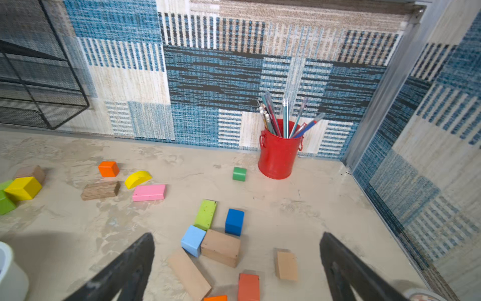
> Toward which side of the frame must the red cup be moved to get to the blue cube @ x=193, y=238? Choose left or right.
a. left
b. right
a
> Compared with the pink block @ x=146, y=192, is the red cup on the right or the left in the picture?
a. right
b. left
a
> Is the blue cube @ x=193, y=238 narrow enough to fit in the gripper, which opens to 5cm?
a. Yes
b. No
a
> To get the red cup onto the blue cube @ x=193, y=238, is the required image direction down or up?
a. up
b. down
b
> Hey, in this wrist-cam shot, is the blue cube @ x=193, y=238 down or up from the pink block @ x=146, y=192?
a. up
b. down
b
